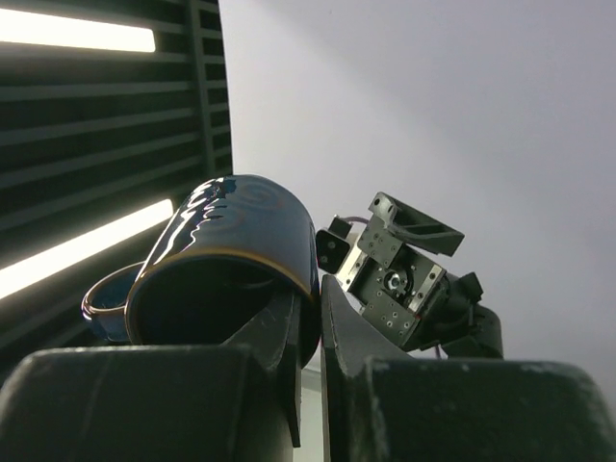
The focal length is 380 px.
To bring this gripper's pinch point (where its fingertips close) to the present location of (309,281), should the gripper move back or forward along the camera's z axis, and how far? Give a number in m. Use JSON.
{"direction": "back", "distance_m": 0.026}

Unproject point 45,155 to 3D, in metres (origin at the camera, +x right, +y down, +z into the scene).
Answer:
(-1.128, -0.340, 1.564)

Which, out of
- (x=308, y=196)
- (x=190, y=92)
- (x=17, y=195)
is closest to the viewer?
(x=308, y=196)

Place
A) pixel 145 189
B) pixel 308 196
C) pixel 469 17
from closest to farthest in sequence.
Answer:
1. pixel 469 17
2. pixel 308 196
3. pixel 145 189

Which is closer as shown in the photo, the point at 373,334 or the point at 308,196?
the point at 373,334

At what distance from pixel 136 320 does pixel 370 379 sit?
0.108 meters

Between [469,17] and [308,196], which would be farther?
[308,196]

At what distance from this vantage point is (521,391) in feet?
0.104

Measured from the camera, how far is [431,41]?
1.950 feet

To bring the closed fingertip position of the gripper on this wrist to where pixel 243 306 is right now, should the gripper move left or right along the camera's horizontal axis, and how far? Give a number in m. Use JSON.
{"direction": "left", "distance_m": 0.031}

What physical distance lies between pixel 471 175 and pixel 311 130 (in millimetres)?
301

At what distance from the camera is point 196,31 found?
238.2cm

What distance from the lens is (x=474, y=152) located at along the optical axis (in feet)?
2.073

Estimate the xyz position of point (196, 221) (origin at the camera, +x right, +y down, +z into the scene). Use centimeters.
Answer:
(-3.9, -0.5, 12.4)

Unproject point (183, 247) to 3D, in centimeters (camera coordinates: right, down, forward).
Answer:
(-3.9, 0.3, 11.2)

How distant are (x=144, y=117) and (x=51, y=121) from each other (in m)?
0.496

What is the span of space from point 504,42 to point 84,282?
1960 mm

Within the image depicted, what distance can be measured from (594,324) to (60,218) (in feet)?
6.243

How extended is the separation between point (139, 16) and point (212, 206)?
246.0cm

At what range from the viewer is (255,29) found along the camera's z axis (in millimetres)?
691

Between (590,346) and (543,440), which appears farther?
(590,346)

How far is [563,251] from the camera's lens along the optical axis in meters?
0.641

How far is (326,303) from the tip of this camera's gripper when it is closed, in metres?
0.040

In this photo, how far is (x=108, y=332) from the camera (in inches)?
5.28

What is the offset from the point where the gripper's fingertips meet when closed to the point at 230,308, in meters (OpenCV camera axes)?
(-0.036, 0.013, 0.015)

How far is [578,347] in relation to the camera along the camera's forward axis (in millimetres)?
693

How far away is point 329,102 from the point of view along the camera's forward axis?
2.264 ft
